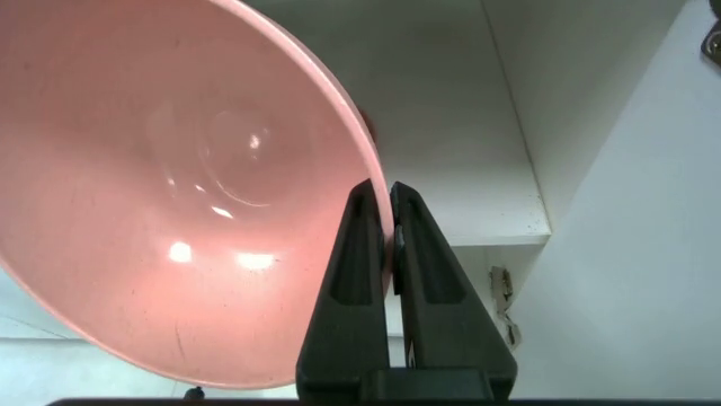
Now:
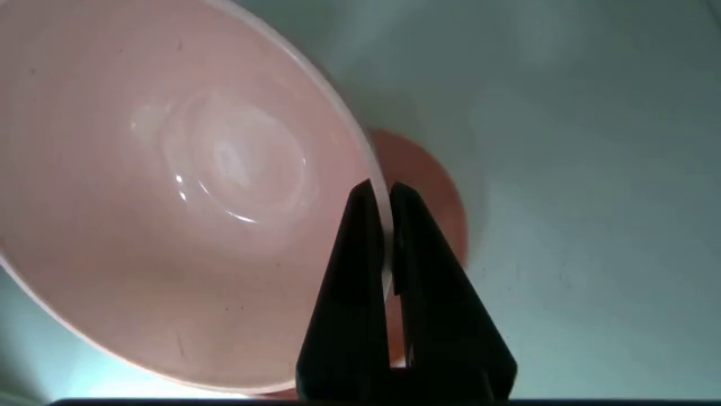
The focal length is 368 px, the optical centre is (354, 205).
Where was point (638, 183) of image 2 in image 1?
[450, 115]
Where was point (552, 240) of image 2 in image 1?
[415, 139]
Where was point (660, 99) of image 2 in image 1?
[462, 81]
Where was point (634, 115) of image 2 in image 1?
[452, 88]
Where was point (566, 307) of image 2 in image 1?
[419, 162]
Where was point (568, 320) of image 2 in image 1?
[420, 166]
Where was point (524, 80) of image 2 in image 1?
[405, 74]
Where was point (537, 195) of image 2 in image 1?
[410, 123]
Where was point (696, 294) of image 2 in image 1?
[466, 151]
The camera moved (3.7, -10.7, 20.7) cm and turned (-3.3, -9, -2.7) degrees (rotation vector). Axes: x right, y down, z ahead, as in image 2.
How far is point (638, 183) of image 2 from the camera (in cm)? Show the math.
In image 1: (450, 115)
Lens distortion: small
Without the rotation = (450, 115) rotated by (3.3, 9, 2.7) degrees = (522, 93)
Shift in x = 522 - 638 = -116 px
Pixels from centre = 522 - 354 = 168 px
Depth = (focal length * move right - pixels from centre * move ahead) / shift = (368 * 3.7 - 168 * 20.7) / (-116) = (1361.6 - 3477.6) / (-116) = -2116 / (-116) = 18.2 cm
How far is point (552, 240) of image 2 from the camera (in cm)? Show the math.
In image 1: (415, 139)
Lens distortion: small
Without the rotation = (415, 139) rotated by (3.3, 9, 2.7) degrees = (481, 118)
Shift in y = 118 - 240 = -122 px
Pixels from centre = 118 - 205 = -87 px
Depth = (focal length * move down - pixels from centre * move ahead) / shift = (368 * (-10.7) - (-87) * 20.7) / (-122) = (-3937.6 - (-1800.9)) / (-122) = -2136.7 / (-122) = 17.5 cm
